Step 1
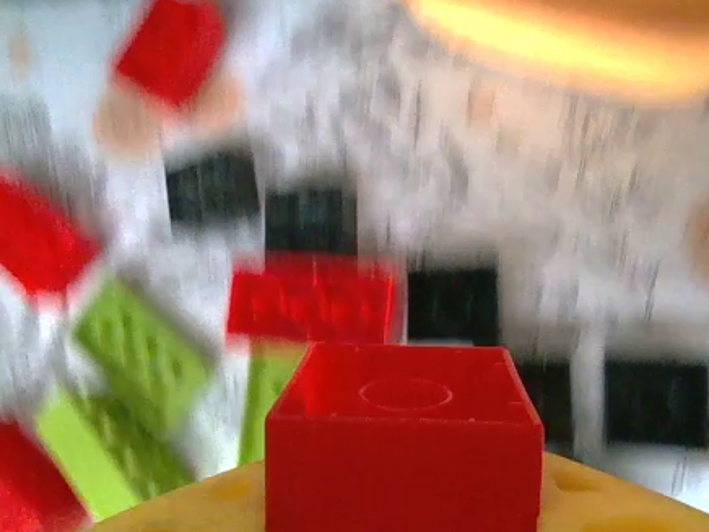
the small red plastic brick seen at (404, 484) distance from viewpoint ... 0.07 m
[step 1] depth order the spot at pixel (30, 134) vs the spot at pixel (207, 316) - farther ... the spot at pixel (30, 134)
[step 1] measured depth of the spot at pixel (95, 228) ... 0.29 m
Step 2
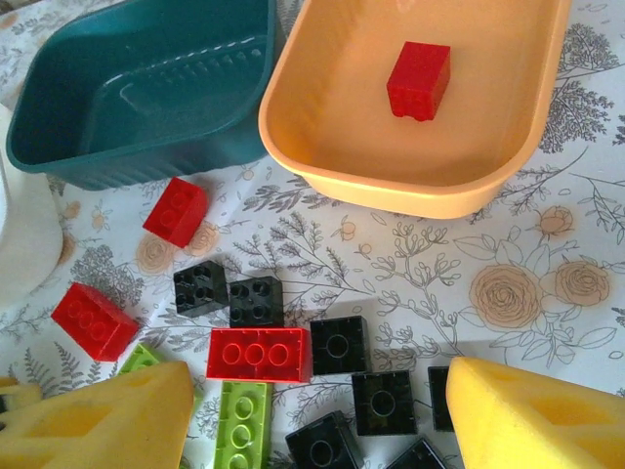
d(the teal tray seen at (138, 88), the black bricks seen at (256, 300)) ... 0.28 m
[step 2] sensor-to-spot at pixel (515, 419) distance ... 0.06 m
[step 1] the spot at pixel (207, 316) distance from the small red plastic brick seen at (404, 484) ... 0.22 m
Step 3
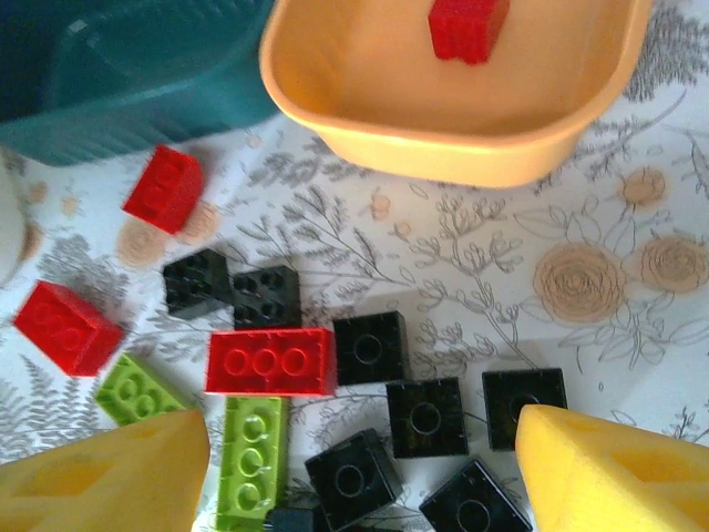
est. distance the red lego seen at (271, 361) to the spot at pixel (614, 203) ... 0.18 m
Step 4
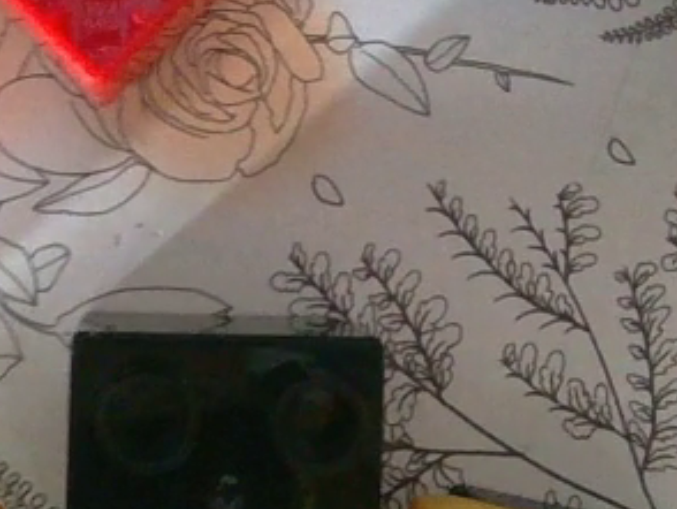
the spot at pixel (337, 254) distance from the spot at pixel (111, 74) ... 0.04 m
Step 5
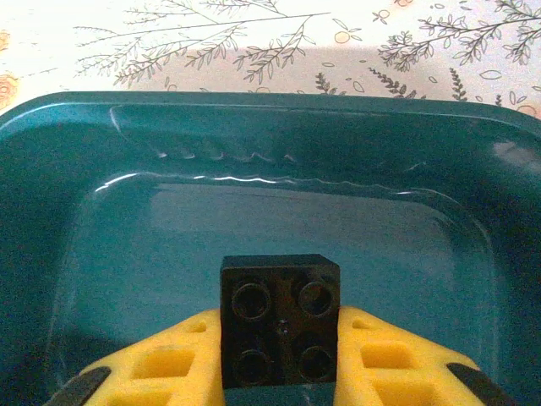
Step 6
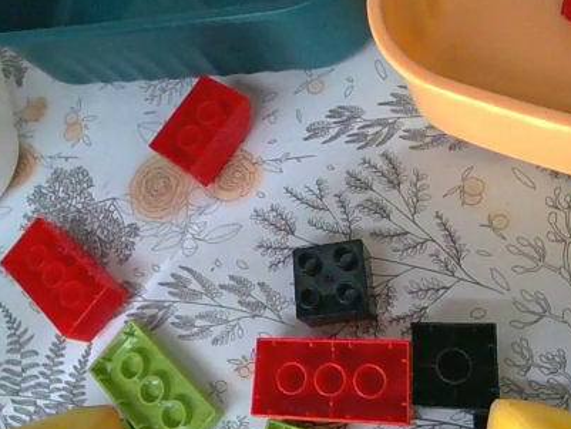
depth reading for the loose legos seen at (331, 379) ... 0.22 m
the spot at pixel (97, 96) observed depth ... 0.34 m
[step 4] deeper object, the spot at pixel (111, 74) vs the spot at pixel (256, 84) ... the spot at pixel (256, 84)
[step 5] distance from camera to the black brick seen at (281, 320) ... 0.08 m
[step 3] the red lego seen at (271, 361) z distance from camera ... 0.21 m
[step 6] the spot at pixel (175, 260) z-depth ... 0.29 m
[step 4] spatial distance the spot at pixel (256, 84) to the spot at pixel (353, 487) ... 0.05 m
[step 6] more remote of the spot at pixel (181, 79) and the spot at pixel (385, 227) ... the spot at pixel (181, 79)
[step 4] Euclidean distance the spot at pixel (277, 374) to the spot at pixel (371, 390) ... 0.01 m
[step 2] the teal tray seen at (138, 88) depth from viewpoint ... 0.39 m
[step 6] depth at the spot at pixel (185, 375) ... 0.25 m
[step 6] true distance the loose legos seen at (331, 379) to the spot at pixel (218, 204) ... 0.11 m
